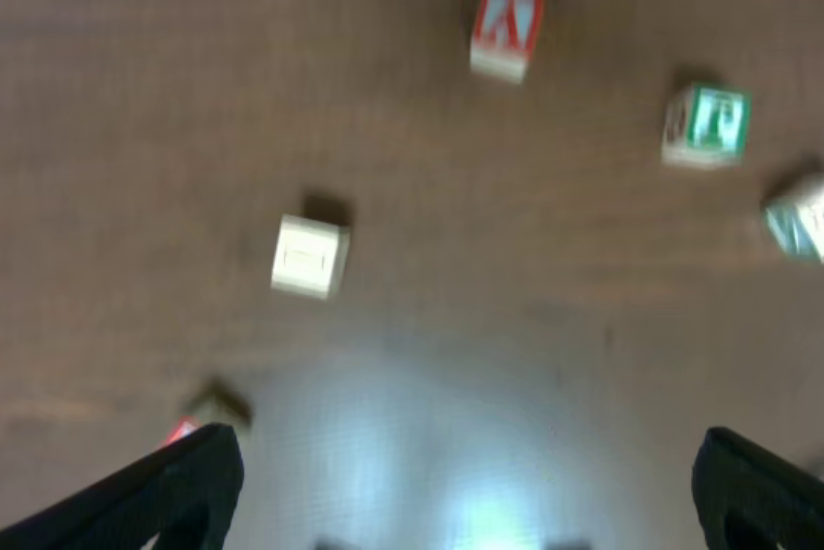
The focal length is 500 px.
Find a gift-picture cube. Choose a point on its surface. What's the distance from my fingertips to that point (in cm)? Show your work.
Where the fingertips would meet: pixel (458, 451), depth ≈ 9.5 cm
Gift-picture cube: pixel (708, 113), depth ≈ 24.6 cm
Ahead = object depth − fingertip depth = 24.6 − 9.5 = 15.1 cm
Right of the fingertips ≈ 12.3 cm
Down from the fingertips ≈ -11.4 cm
Total distance = √(ahead² + right² + down²) = √(15.1² + 12.3² + (-11.4)²) = 22.6 cm
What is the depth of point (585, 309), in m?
0.282
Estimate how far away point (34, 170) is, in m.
0.270
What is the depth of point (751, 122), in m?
0.276
